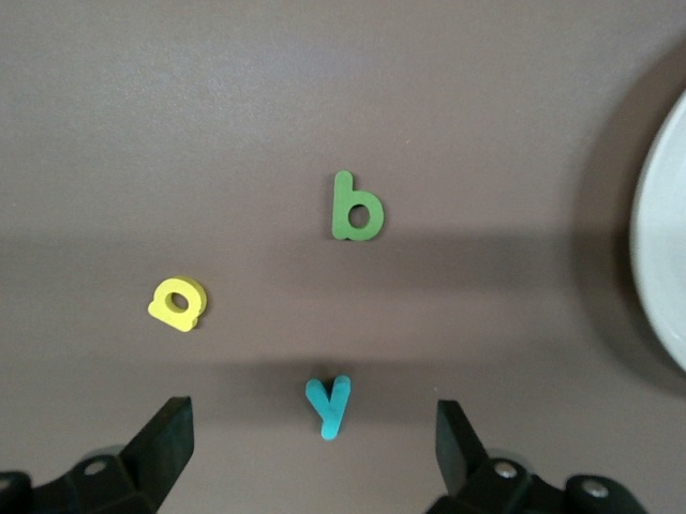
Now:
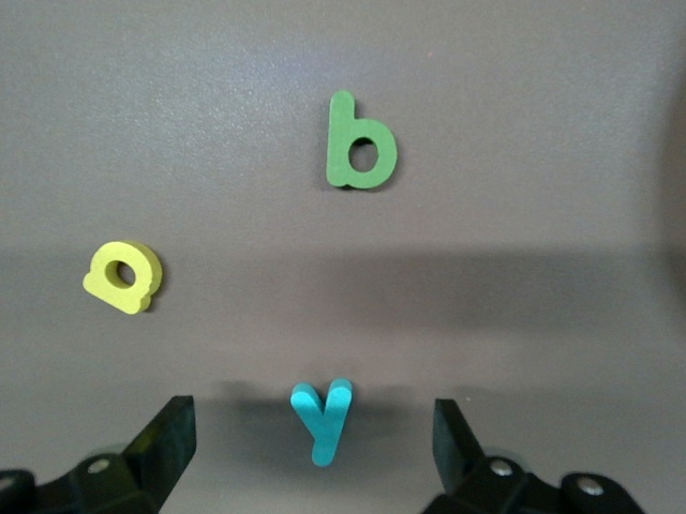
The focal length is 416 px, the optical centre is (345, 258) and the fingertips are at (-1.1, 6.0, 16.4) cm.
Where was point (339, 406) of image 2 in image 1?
[341, 397]
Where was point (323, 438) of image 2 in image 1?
[329, 420]
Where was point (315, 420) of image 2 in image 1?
[323, 406]
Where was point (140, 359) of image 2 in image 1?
[190, 363]
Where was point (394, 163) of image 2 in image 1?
[382, 222]
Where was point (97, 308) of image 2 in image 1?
[159, 328]
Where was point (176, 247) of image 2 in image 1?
[217, 282]
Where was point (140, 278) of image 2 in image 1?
[192, 305]
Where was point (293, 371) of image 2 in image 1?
[306, 370]
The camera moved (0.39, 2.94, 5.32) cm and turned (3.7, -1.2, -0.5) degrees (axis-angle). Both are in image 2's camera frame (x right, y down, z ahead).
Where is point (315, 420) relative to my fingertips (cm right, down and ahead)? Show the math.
Match in image 1: (323, 406)
Lens distortion: small
Without the rotation = (323, 406) rotated by (-3.7, 1.2, 0.5) degrees = (330, 437)
Parallax in y = 437 − 420 = 17 px
Pixels from centre = 437 − 258 = 179 px
Depth = (focal length × move down − pixels from centre × move ahead) / parallax = (416 × 2.94 − 179 × 5.32) / 17 = (1223.04 − 952.28) / 17 = 270.76 / 17 = 15.9 cm
Right of the camera = (x − centre x) × depth / focal length = (315 − 345) × 15.9 / 416 = -1.1 cm
Down from the camera = (y − centre y) × depth / focal length = (420 − 258) × 15.9 / 416 = 6.2 cm
From the fingertips = (right, down, depth) − fingertips = (-1.1, 6.2, 15.9) − (-1.1, 6.0, 16.4) = (0.0, 0.2, -0.5) cm
Between the fingers? yes
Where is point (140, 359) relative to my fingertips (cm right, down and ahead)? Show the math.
Match in image 1: (190, 363)
Lens distortion: small
Without the rotation = (190, 363) rotated by (-3.7, 1.2, 0.5) degrees = (196, 390)
Parallax in x = 196 − 140 = 56 px
Pixels from centre = 196 − 345 = -149 px
Depth = (focal length × move right − pixels from centre × move ahead) / parallax = (416 × 0.39 − (-149) × 5.32) / 56 = (162.24 − (-792.68)) / 56 = 954.92 / 56 = 17.1 cm
Right of the camera = (x − centre x) × depth / focal length = (140 − 345) × 17.1 / 416 = -8.4 cm
Down from the camera = (y − centre y) × depth / focal length = (359 − 258) × 17.1 / 416 = 4.2 cm
From the fingertips = (right, down, depth) − fingertips = (-8.4, 4.2, 17.1) − (-1.1, 6.0, 16.4) = (-7.3, -1.8, 0.7) cm
Between the fingers? no
